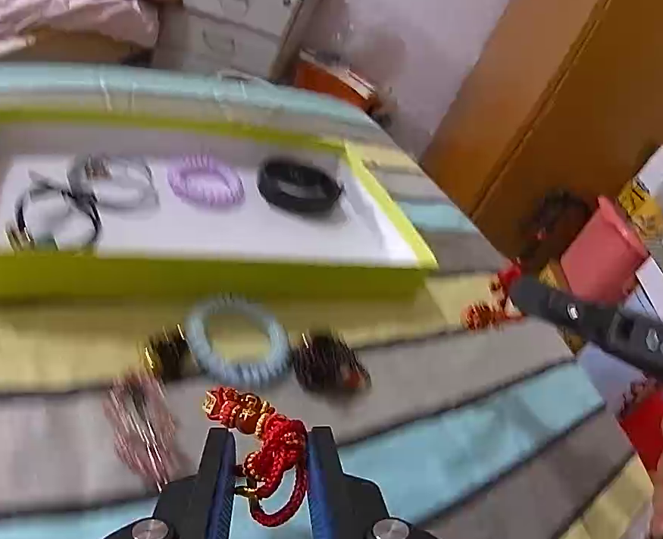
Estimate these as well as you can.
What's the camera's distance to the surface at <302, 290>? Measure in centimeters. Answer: around 26.2 cm
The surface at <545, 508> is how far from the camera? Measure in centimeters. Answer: around 22.8 cm
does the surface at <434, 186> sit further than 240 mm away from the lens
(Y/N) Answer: Y
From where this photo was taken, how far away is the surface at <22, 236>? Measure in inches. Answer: around 7.6 in
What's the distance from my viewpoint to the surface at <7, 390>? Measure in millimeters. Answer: around 150 mm
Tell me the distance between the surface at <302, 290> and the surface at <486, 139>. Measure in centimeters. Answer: around 108.6 cm
